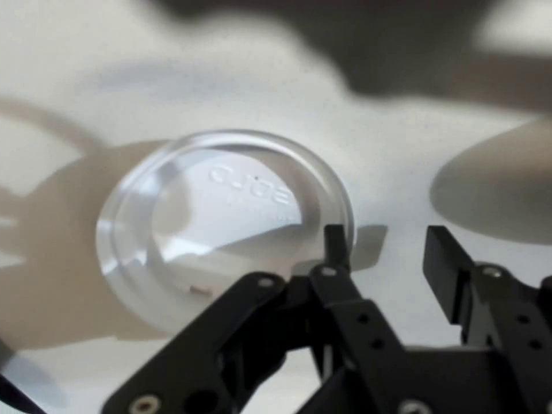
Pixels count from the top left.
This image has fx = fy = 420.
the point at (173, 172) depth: 6.8 inches
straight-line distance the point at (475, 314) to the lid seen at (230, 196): 4.0 inches
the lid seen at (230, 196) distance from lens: 6.9 inches
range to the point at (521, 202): 6.6 inches
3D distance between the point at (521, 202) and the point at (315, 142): 3.5 inches
